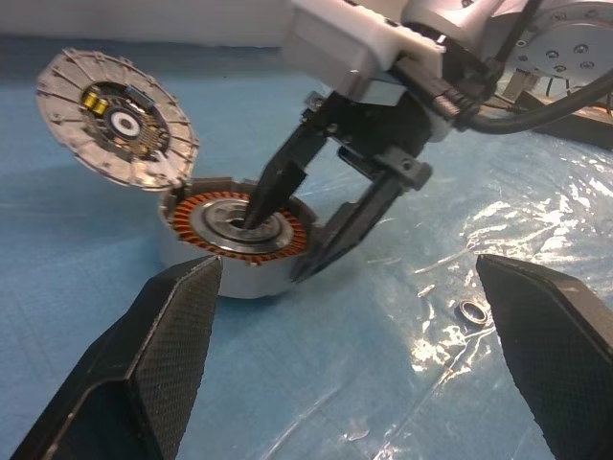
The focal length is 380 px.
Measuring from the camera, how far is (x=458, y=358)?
0.213 meters

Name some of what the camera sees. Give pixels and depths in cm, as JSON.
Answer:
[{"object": "motor housing", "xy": [240, 241], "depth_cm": 20.6}]

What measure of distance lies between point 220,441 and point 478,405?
0.424 ft

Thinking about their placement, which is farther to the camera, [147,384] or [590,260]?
[590,260]

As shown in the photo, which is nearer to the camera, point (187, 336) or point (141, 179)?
point (187, 336)

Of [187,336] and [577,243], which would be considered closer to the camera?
[187,336]

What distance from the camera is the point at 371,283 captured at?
0.247 m

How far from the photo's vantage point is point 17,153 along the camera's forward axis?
0.272 meters

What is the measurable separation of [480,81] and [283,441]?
7.39 inches

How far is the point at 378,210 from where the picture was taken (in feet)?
0.627

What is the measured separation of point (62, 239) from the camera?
21.7 cm

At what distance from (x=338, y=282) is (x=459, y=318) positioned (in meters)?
0.081

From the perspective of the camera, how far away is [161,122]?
0.242 metres

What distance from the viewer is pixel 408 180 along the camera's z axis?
0.588 ft

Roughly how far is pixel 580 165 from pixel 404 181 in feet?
1.839

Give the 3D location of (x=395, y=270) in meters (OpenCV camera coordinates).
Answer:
(0.062, 0.026, 0.264)

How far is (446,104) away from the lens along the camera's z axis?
0.422 feet

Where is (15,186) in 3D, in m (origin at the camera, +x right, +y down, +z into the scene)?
(-0.192, -0.031, 0.243)
